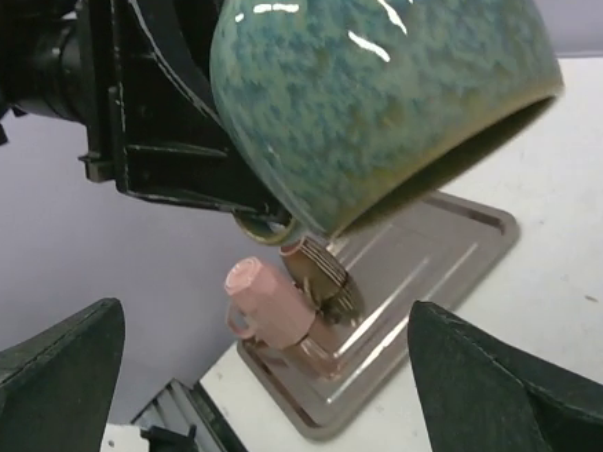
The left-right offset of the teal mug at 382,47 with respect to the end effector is 2.8 centimeters right.
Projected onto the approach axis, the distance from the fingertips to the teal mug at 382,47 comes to 3.4 centimeters.
